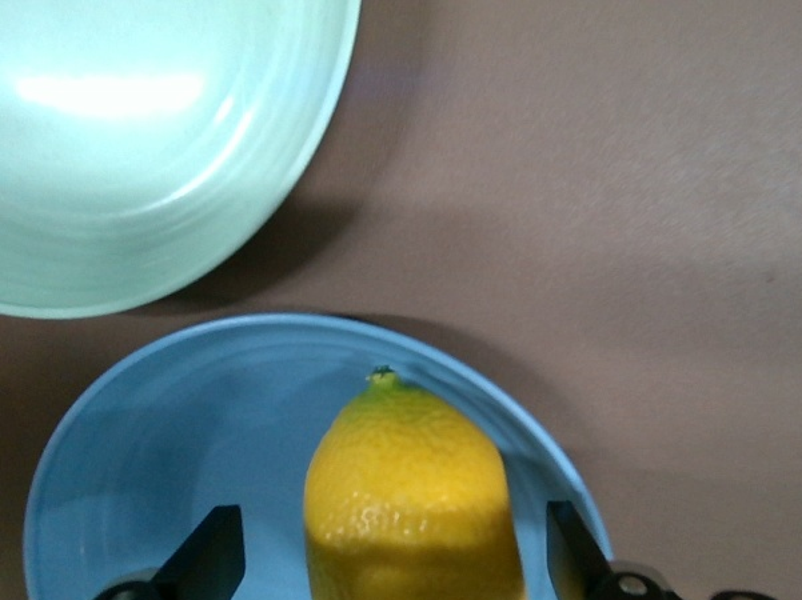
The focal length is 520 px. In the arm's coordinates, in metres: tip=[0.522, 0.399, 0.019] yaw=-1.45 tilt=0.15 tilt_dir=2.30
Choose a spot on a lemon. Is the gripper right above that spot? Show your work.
Lemon: at (415, 514)
Spot straight below the gripper: (396, 509)
Error right in the picture ≈ 0.011 m
Error up in the picture ≈ 0.020 m
Picture right, in the arm's axes = (cos(yaw), sin(yaw)) = (cos(-1.45), sin(-1.45)) = (0.121, -0.993)
Picture up, in the arm's axes = (-sin(yaw), cos(yaw)) = (0.993, 0.121)
Move = error right × picture right + error up × picture up = 0.011 × (0.121, -0.993) + 0.020 × (0.993, 0.121) = (0.021, -0.009) m
Goal = tip + move = (0.522, 0.399) + (0.021, -0.009) = (0.543, 0.390) m
Length of the move = √(0.021² + (-0.009)²) = 0.023 m
Lined up (within 0.02 m)? 0.023 ≥ 0.02, so no
